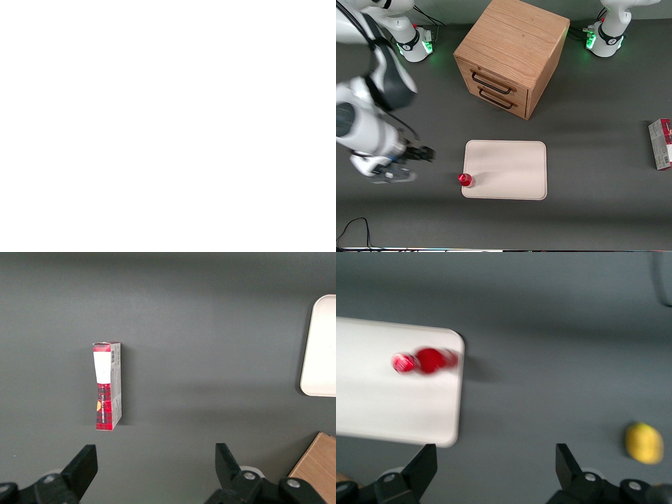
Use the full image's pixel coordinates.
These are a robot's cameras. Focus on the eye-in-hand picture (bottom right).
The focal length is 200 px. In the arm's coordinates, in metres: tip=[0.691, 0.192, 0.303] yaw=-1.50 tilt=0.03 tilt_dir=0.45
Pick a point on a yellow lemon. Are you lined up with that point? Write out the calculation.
Yellow lemon: pixel (644, 442)
Going straight down, the gripper lands at: (504, 388)
Offset right in the image ≈ 0.294 m
Offset up in the image ≈ -0.113 m
Image right, in the arm's axes = (cos(yaw), sin(yaw)) = (cos(-1.50), sin(-1.50)) = (0.071, -0.997)
Image up, in the arm's axes = (-sin(yaw), cos(yaw)) = (0.997, 0.071)
Move = offset right × image right + offset up × image up = 0.294 × (0.071, -0.997) + (-0.113) × (0.997, 0.071) = (-0.092, -0.301) m
Goal = tip + move = (0.691, 0.192) + (-0.092, -0.301) = (0.599, -0.109) m
Distance to move = √((-0.092)² + (-0.301)²) = 0.315 m
Lined up (within 0.02 m)? 0.315 ≥ 0.02, so no
